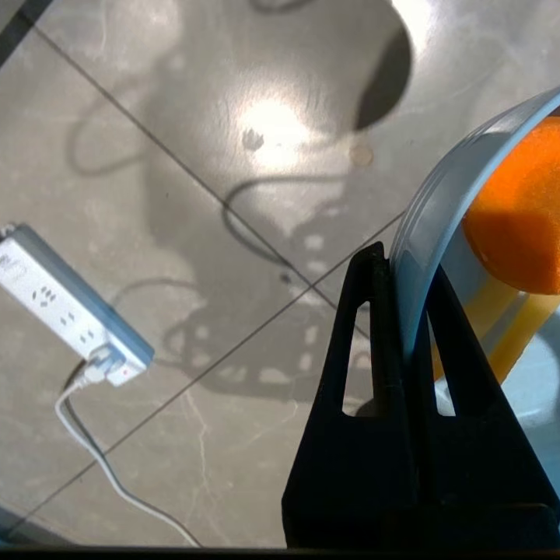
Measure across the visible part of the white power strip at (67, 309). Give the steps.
Real size ≈ 6.4 cm
Edge pixels: (50, 327), (89, 286)
Size in the image = √((89 − 50)² + (327 − 286)²) = 57 px
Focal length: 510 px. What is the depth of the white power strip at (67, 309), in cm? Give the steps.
Depth = focal length × real size ÷ size in the image = 510 × 6.4 ÷ 57 = 57.3 cm
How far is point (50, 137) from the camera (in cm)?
51.2
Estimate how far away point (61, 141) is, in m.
0.51
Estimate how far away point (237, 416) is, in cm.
70.8
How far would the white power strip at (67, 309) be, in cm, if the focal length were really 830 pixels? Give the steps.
Depth = focal length × real size ÷ size in the image = 830 × 6.4 ÷ 57 = 93.2 cm
